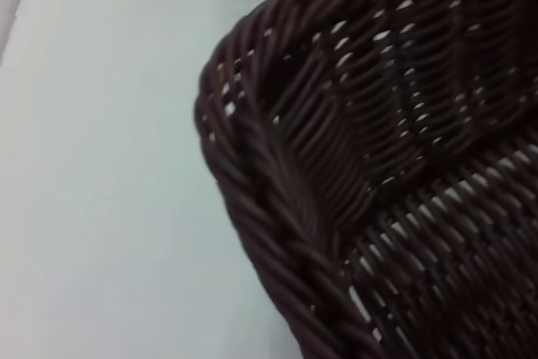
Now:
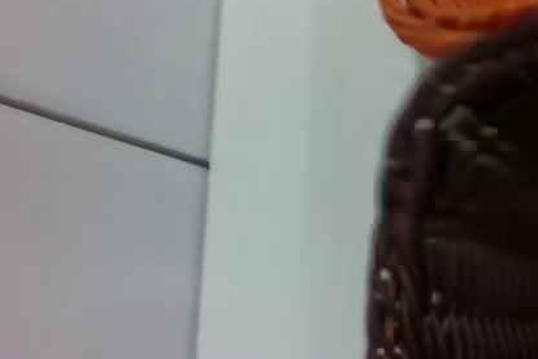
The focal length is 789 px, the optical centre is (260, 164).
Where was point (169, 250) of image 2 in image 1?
out of view
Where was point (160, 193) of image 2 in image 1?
out of view
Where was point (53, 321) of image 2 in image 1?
out of view
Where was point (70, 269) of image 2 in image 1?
out of view
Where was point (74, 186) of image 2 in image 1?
out of view
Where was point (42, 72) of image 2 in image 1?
out of view
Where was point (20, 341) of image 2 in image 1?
out of view
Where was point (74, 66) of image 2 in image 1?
out of view
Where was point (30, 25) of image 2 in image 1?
out of view
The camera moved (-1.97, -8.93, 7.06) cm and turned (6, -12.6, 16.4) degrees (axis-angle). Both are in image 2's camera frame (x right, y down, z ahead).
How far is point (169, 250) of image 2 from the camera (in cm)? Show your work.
Match in image 1: out of view, so can't triangulate
Estimated depth ≈ 43.9 cm
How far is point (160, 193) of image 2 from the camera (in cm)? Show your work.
Match in image 1: out of view, so can't triangulate
Estimated depth ≈ 44.0 cm
